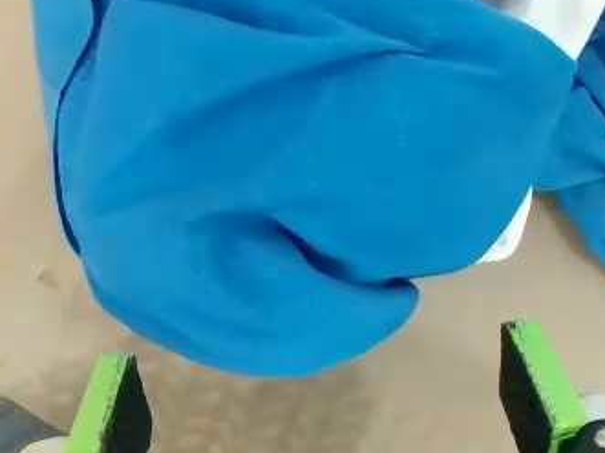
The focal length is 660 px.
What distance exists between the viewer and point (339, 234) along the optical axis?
20.3cm

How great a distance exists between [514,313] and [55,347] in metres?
0.24

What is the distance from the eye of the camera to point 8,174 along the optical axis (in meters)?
0.33

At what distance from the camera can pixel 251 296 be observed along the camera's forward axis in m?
0.20

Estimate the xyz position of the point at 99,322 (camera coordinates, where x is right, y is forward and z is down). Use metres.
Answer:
(-0.105, 0.330, 0.051)

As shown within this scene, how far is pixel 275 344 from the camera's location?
0.21m

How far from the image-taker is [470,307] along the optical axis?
343 mm

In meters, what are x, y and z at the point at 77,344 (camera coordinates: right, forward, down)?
(-0.117, 0.330, 0.063)

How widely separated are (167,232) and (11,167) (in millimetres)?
177

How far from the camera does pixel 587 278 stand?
34.8cm

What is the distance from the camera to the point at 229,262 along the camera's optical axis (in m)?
0.20

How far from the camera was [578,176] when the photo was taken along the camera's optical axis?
296mm

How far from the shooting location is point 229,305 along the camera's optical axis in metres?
0.20

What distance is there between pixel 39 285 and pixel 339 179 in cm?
20.3

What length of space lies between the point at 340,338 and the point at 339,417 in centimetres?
14.2

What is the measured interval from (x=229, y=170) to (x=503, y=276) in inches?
8.02

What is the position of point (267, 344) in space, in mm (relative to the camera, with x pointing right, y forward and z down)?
(-11, 207, 37)
